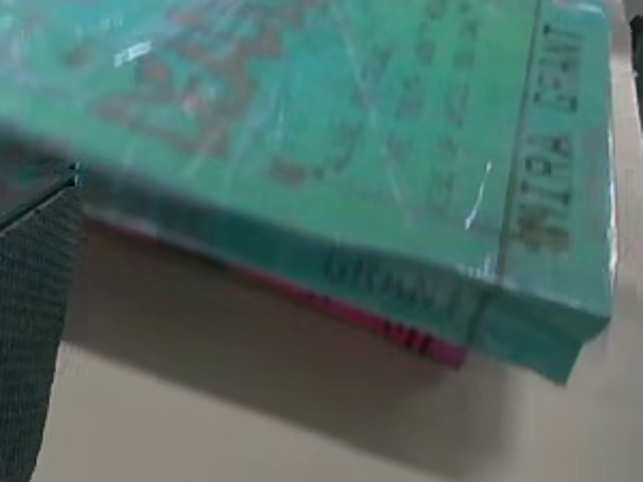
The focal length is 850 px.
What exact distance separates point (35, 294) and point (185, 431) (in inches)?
4.49

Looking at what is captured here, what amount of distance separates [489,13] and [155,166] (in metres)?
0.141

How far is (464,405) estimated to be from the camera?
0.218 meters

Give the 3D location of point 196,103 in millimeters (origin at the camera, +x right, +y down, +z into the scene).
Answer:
(-33, -36, 217)

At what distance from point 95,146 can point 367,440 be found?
94 mm

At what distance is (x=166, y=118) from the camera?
0.689 feet

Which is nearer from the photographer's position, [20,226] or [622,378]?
[20,226]

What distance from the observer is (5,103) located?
201 mm

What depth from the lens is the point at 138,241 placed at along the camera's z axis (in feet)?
0.755

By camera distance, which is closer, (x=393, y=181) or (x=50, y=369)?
(x=50, y=369)

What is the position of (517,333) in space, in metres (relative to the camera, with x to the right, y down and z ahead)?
(0.045, 0.021, 0.200)

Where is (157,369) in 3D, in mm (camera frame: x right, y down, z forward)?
(-39, 30, 203)

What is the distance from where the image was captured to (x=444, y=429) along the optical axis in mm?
212

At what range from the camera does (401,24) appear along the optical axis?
0.875ft

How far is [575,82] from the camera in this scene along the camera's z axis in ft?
0.853

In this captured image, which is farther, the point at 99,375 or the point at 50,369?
the point at 99,375

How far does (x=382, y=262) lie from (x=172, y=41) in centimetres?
9.1

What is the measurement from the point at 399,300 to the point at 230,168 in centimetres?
5.1

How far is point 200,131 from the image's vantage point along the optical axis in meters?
0.210

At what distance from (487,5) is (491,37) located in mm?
21

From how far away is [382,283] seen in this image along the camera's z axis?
19.9cm
